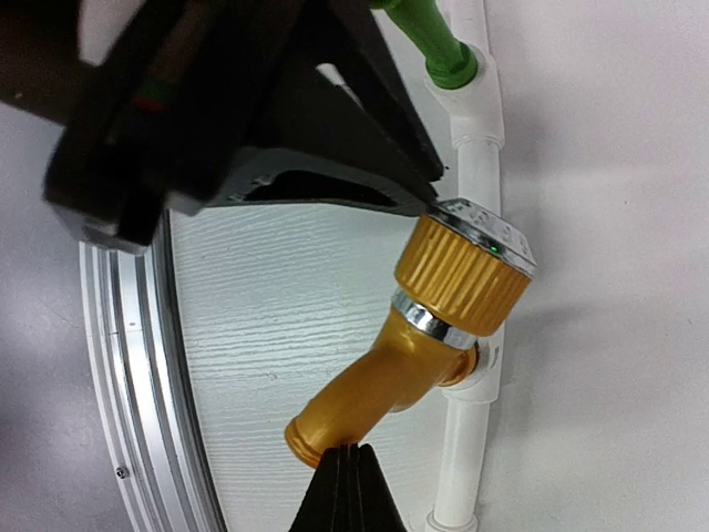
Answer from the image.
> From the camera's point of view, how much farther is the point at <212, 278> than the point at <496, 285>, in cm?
17.3 cm
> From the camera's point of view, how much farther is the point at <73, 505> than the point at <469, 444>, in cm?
8.2 cm
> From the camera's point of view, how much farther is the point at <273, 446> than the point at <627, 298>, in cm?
4.2 cm
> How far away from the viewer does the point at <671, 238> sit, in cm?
20.0 cm
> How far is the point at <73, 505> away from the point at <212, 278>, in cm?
31.7 cm
